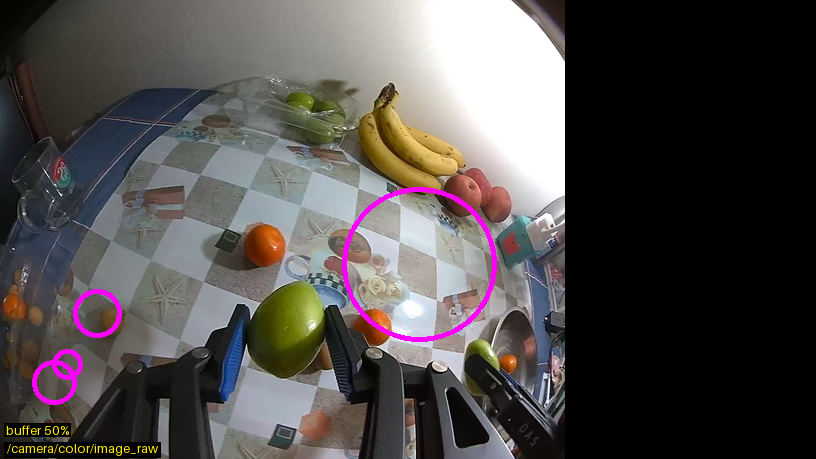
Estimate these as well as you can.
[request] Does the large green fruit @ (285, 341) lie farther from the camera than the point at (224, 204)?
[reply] No
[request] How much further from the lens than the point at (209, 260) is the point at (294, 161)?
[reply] 8.5 centimeters
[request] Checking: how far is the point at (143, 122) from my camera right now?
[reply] 33.6 centimeters
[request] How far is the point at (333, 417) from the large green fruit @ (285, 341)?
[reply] 14.1 centimeters
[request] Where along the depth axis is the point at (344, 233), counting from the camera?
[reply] 25.2 centimeters
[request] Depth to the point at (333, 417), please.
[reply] 14.8 centimeters
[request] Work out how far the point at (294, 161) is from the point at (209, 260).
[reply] 17.4 centimeters
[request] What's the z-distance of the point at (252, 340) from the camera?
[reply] 9.6 centimeters
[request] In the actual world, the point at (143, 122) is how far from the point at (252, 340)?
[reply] 43.2 centimeters
